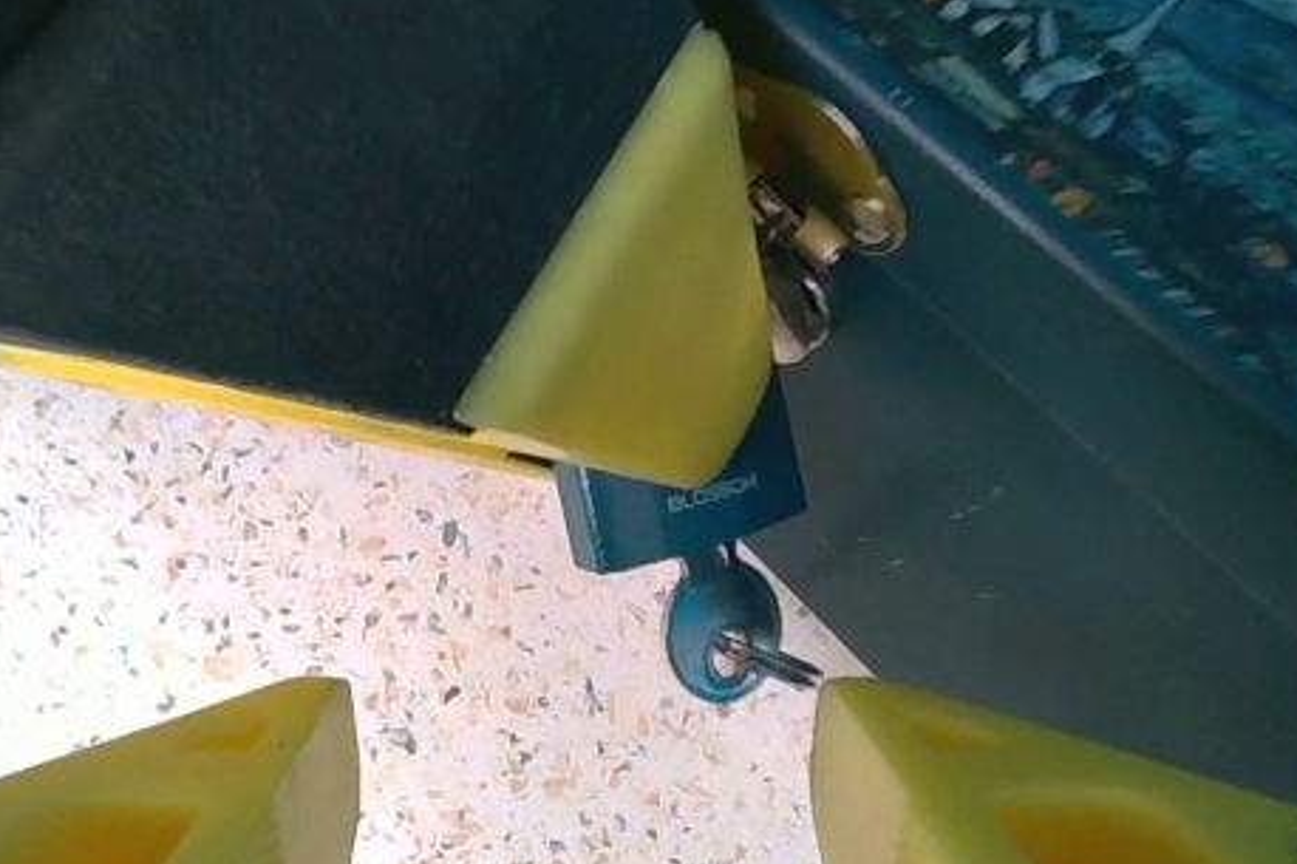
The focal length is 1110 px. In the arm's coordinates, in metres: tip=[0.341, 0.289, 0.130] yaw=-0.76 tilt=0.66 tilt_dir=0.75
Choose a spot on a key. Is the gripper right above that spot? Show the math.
Key: at (726, 638)
Going straight down, the gripper lands at: (554, 629)
Offset right in the picture ≈ 0.015 m
Offset up in the picture ≈ 0.006 m
Picture right, in the arm's axes = (cos(yaw), sin(yaw)) = (cos(-0.76), sin(-0.76)) = (0.725, -0.689)
Picture up, in the arm's axes = (-sin(yaw), cos(yaw)) = (0.689, 0.725)
Move = offset right * picture right + offset up * picture up = 0.015 * (0.725, -0.689) + 0.006 * (0.689, 0.725) = (0.015, -0.006) m
New position = tip + move = (0.341, 0.289) + (0.015, -0.006) = (0.356, 0.283) m
Length of the move = sqrt(0.015^2 + (-0.006)^2) = 0.016 m
Lined up (within 0.02 m)? 0.016 < 0.02, so yes
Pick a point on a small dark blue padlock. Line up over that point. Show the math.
Small dark blue padlock: at (683, 505)
Going straight down, the gripper lands at: (554, 629)
Offset right in the picture ≈ 0.011 m
Offset up in the picture ≈ 0.019 m
Picture right, in the arm's axes = (cos(yaw), sin(yaw)) = (cos(-0.76), sin(-0.76)) = (0.725, -0.689)
Picture up, in the arm's axes = (-sin(yaw), cos(yaw)) = (0.689, 0.725)
Move = offset right * picture right + offset up * picture up = 0.011 * (0.725, -0.689) + 0.019 * (0.689, 0.725) = (0.021, 0.006) m
New position = tip + move = (0.341, 0.289) + (0.021, 0.006) = (0.362, 0.295) m
Length of the move = sqrt(0.021^2 + 0.006^2) = 0.022 m
Already lined up (within 0.02 m)? 0.022 >= 0.02, so no
